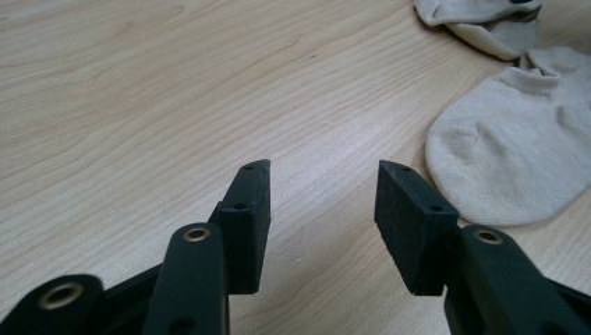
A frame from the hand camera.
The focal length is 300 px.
[INFO] depth at point (204, 243) (cm): 6.7
[INFO] distance from point (204, 243) to the flat sock at pixel (516, 152) (cm): 17.4
[INFO] measured depth of point (552, 152) (cm): 17.4
[INFO] point (290, 30) camera distance (cm): 23.8
[INFO] camera-nearest of point (515, 215) and point (485, 66): point (515, 215)
[INFO] point (420, 55) to point (485, 66) straight line (cm): 4.8
[INFO] the flat sock at pixel (516, 152) distance from lens (cm): 16.5
